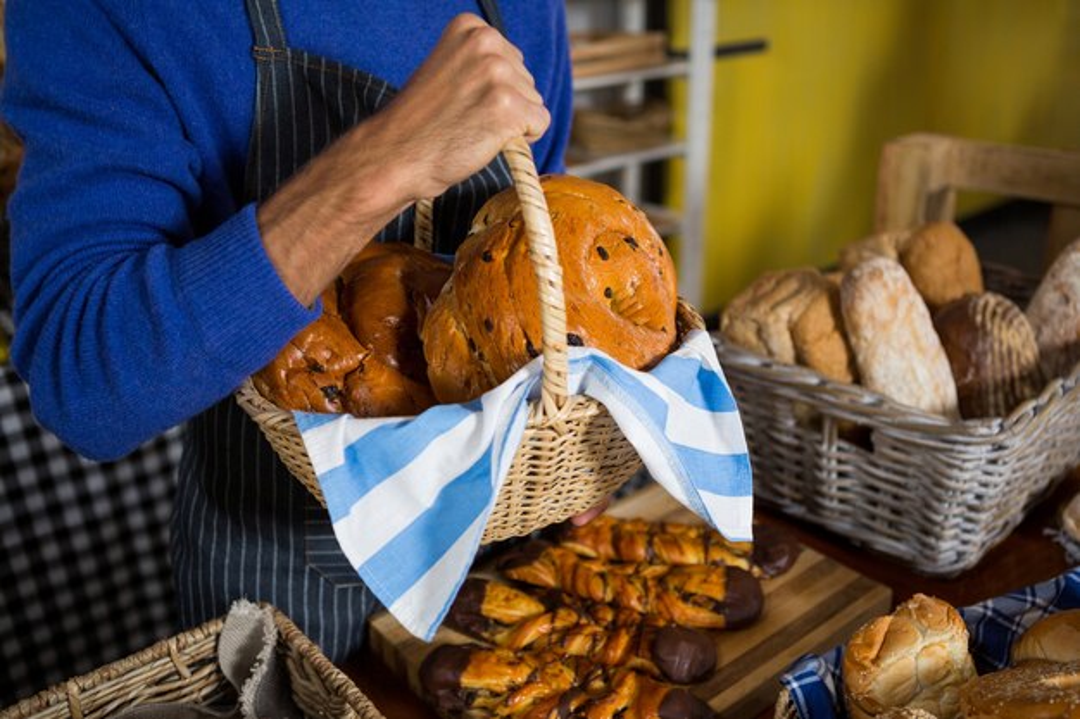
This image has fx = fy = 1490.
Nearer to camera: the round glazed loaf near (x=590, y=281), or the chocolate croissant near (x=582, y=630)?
The round glazed loaf.
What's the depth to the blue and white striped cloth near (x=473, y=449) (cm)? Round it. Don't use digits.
Eighty-eight centimetres.
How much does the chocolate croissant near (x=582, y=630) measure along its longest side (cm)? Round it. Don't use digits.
Twenty-one centimetres.
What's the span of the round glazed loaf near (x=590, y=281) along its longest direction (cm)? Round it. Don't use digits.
Sixteen centimetres.
